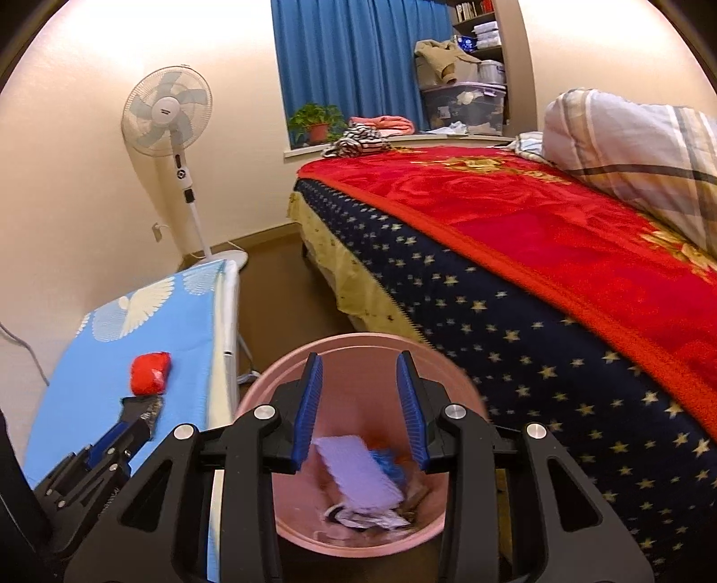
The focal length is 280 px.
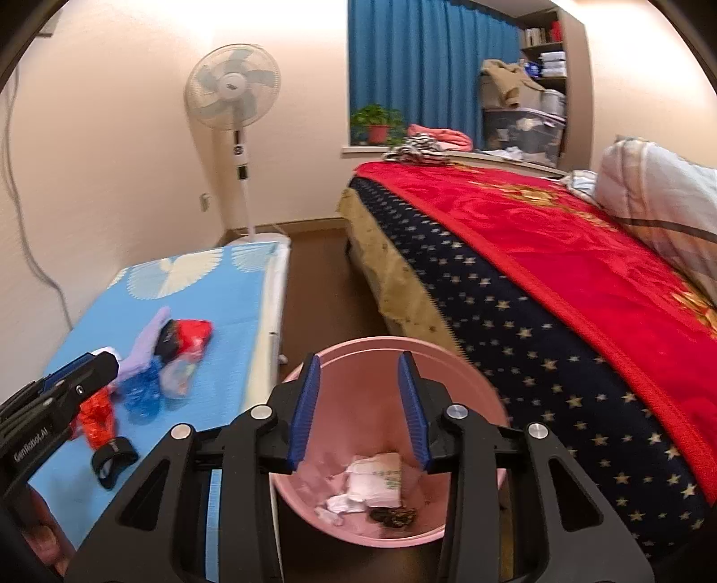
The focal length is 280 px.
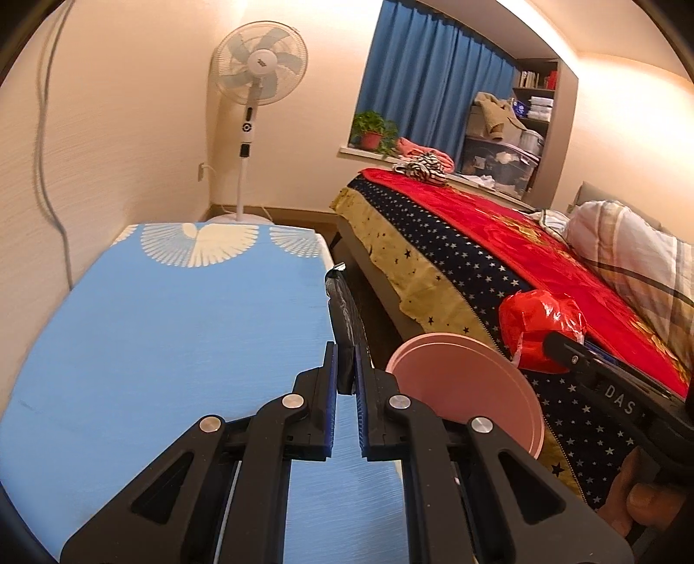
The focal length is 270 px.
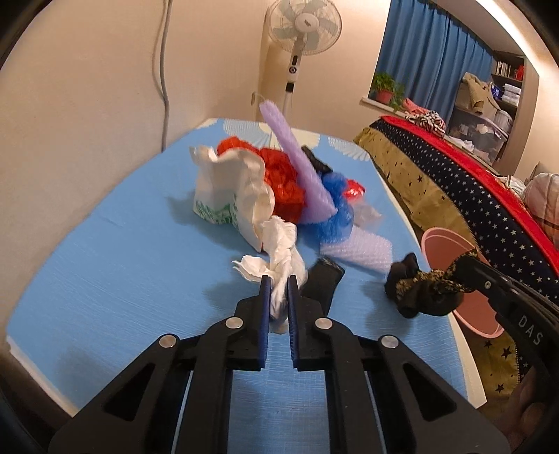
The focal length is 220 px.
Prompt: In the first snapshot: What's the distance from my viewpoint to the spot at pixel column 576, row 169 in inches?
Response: 17.8

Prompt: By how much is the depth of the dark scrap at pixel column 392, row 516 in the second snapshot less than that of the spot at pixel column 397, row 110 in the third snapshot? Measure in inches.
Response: 63.9

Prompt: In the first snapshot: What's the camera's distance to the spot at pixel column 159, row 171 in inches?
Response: 44.5

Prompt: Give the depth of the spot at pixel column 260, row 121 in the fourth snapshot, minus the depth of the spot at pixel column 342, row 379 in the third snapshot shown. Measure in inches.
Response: 54.2

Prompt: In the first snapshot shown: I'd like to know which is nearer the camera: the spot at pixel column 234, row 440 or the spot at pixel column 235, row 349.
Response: spot at pixel column 234, row 440

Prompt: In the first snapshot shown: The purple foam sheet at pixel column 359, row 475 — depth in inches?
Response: 12.8

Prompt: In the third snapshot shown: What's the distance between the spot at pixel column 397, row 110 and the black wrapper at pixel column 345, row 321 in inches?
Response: 95.7

